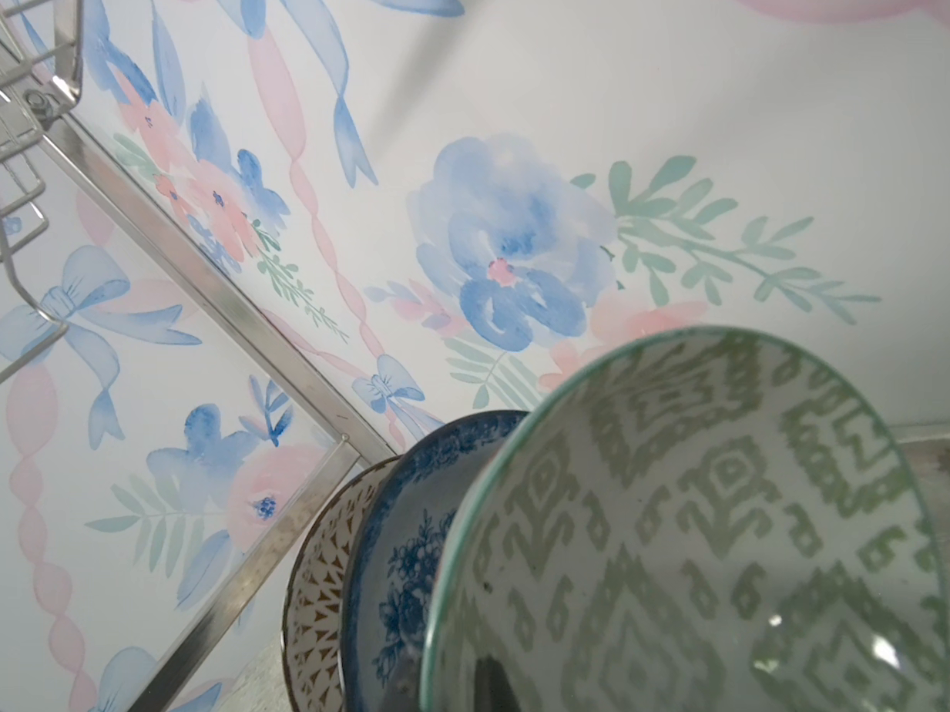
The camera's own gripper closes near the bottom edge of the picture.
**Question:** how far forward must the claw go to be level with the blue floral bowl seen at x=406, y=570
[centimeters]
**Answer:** 5.7

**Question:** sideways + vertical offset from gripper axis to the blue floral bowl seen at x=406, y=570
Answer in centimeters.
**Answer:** 1.6 left, 2.8 down

